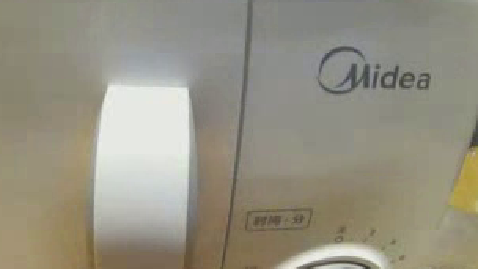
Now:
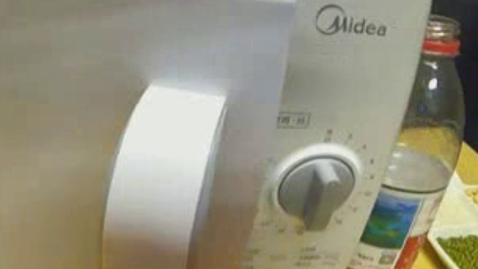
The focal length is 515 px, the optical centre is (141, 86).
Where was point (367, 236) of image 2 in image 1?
out of view
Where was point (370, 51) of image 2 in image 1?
[408, 110]
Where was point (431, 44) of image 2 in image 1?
out of view
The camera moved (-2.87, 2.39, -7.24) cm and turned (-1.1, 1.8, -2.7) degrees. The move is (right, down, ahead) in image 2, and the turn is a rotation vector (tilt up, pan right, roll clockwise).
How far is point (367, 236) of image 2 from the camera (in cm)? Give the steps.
In image 1: out of view, so can't triangulate
Estimated depth ~ 26.0 cm
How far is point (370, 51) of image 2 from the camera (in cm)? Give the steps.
In image 1: (408, 110)
Lens distortion: too large to triangulate
Estimated depth ~ 19.2 cm
